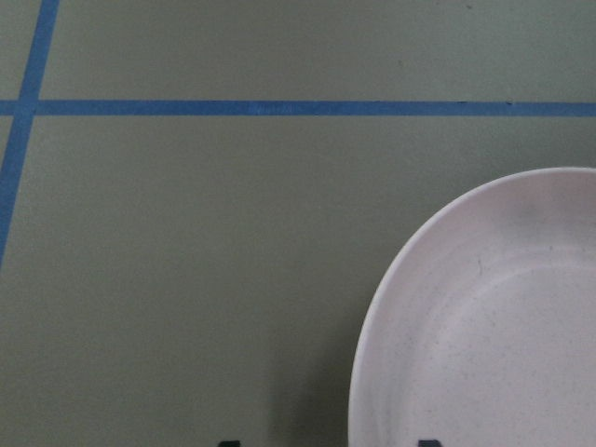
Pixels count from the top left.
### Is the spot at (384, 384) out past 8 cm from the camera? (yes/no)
yes

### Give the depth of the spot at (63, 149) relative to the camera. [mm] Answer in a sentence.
From the lens, the spot at (63, 149) is about 219 mm away.

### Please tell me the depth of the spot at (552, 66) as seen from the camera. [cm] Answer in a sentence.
The depth of the spot at (552, 66) is 26.5 cm.

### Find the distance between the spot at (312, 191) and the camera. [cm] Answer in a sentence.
The spot at (312, 191) appears at a camera distance of 22.0 cm.

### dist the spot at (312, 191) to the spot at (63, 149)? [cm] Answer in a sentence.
Taking depth into account, the spot at (312, 191) and the spot at (63, 149) are 12.8 cm apart.

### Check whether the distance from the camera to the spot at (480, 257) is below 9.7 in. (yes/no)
yes

